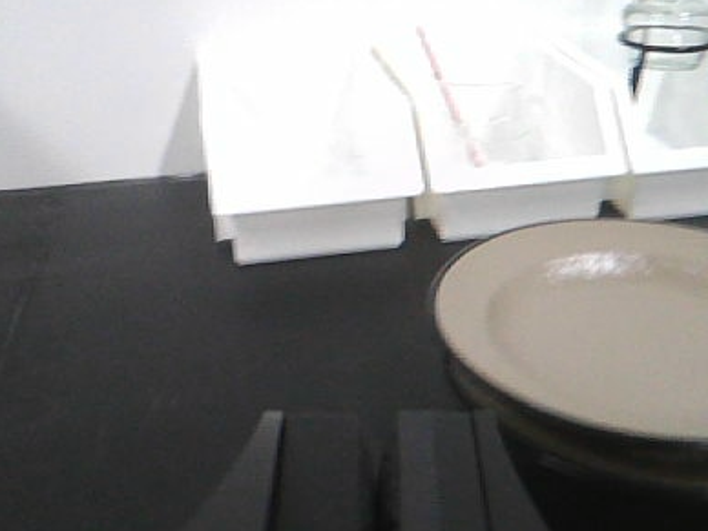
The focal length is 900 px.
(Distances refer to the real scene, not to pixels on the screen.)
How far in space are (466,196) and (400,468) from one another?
597 millimetres

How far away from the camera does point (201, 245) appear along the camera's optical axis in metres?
0.728

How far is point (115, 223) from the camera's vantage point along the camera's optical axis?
2.536 feet

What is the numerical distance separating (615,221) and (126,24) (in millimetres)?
474

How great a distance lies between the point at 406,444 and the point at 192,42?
761 millimetres

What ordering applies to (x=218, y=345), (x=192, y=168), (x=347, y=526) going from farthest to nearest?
1. (x=192, y=168)
2. (x=218, y=345)
3. (x=347, y=526)

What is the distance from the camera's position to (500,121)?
32.64 inches

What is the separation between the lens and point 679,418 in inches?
16.81

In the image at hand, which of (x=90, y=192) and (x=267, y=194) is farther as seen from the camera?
(x=90, y=192)

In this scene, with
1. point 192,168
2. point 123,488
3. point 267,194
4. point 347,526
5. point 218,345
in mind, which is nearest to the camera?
point 347,526

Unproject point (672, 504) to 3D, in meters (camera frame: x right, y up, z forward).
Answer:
(0.157, -0.118, 0.447)

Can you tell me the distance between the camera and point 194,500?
1.516 feet

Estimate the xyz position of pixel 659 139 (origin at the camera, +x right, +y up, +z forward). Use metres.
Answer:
(0.292, 0.120, 0.854)

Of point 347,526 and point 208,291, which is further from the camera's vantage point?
point 208,291

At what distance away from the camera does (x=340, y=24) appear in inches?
32.81

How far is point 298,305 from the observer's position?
2.083 feet

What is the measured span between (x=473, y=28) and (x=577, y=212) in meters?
0.240

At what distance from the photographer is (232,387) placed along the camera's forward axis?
548 millimetres

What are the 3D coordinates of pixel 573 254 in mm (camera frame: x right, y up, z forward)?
(133, 7, 544)

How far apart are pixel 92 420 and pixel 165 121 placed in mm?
390

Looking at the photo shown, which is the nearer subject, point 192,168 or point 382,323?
point 382,323

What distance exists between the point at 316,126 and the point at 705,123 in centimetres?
35.4

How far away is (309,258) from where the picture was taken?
699mm
